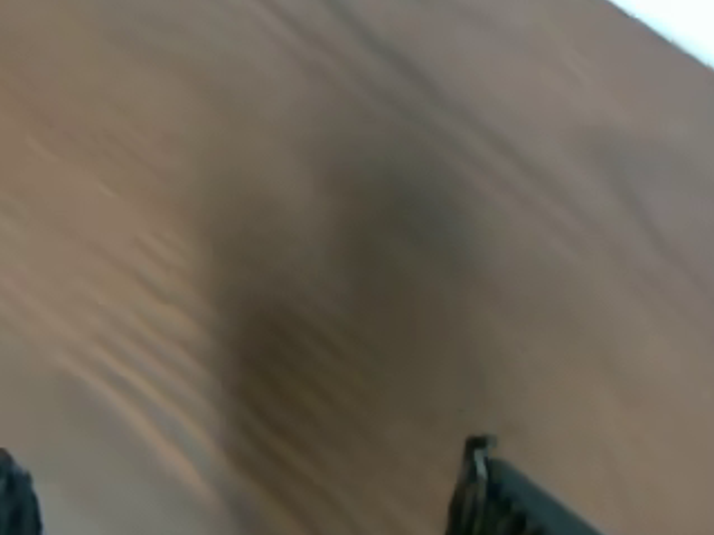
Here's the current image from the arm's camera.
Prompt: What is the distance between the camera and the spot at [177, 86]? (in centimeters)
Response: 33.5 cm

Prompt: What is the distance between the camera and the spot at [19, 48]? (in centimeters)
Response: 31.8 cm

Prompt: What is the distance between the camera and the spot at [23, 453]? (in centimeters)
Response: 26.2 cm

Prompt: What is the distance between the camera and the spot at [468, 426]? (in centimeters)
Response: 31.8 cm

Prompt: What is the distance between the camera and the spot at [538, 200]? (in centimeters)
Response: 37.0 cm

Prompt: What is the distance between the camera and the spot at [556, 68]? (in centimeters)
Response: 40.4 cm

